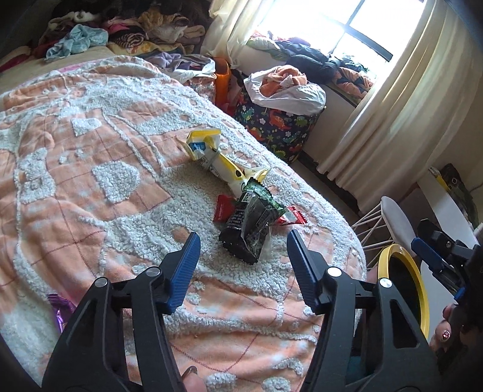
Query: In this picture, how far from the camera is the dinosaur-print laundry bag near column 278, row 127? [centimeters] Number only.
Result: 99.4
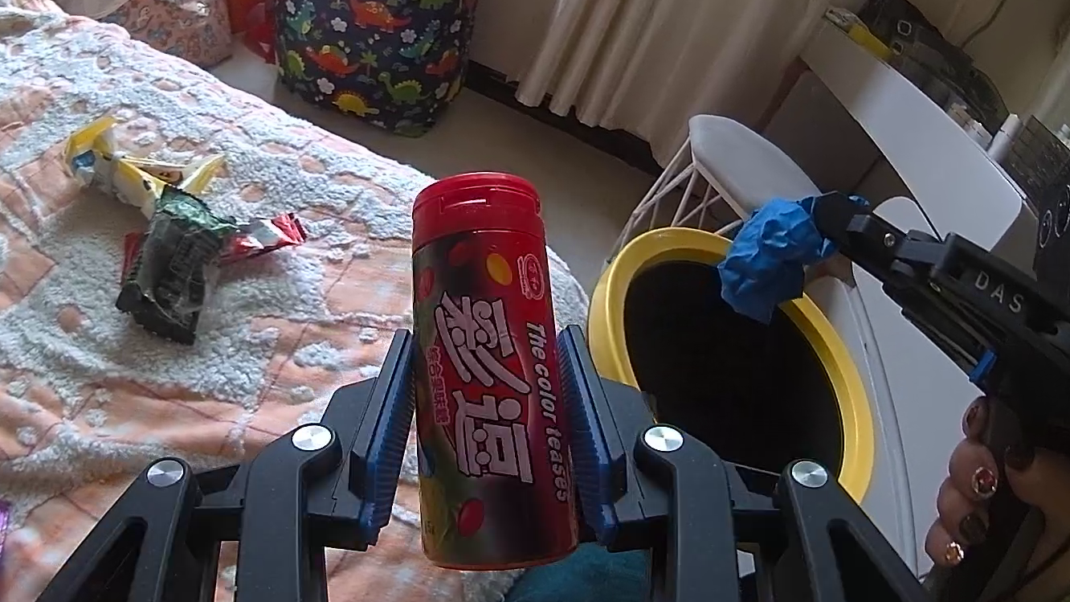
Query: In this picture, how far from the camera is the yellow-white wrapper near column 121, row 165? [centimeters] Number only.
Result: 23.8
